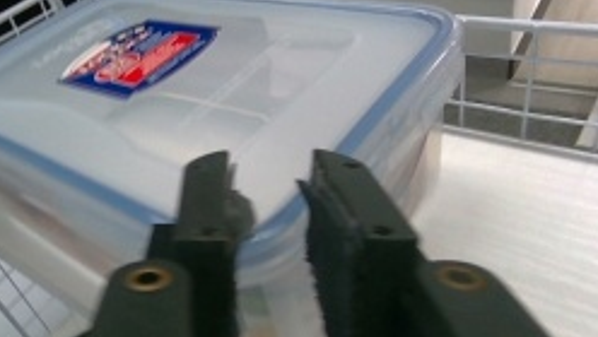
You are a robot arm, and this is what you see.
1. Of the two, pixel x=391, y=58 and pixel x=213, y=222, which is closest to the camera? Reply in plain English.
Between pixel x=213, y=222 and pixel x=391, y=58, the nearer to the camera turns out to be pixel x=213, y=222.
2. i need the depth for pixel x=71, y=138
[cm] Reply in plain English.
The picture puts pixel x=71, y=138 at a depth of 16.0cm.
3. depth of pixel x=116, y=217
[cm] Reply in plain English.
The camera sees pixel x=116, y=217 at a depth of 11.9cm.
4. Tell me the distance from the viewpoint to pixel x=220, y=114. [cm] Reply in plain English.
The estimated depth of pixel x=220, y=114 from the camera is 15.5cm.
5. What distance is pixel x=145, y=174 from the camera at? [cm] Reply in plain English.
The z-distance from the camera to pixel x=145, y=174 is 13.1cm.
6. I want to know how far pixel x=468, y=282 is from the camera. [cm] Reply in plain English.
From the viewpoint of this photo, pixel x=468, y=282 is 7.2cm away.
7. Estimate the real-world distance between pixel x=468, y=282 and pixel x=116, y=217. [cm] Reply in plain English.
As the crow flies, pixel x=468, y=282 to pixel x=116, y=217 is 8.0cm.
